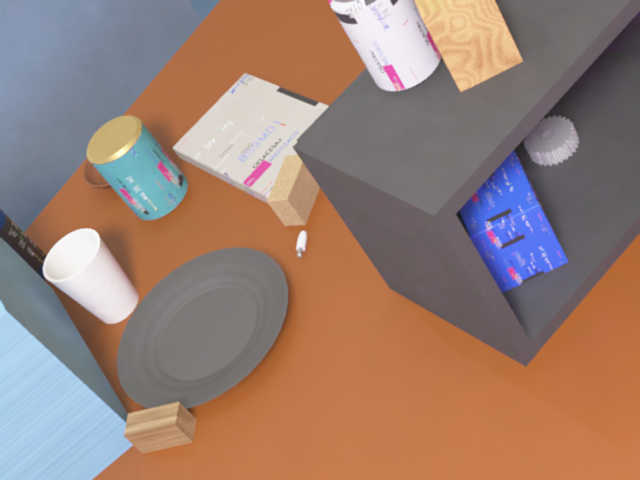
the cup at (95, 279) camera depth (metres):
1.261
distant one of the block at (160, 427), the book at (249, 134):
book
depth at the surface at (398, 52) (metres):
0.964
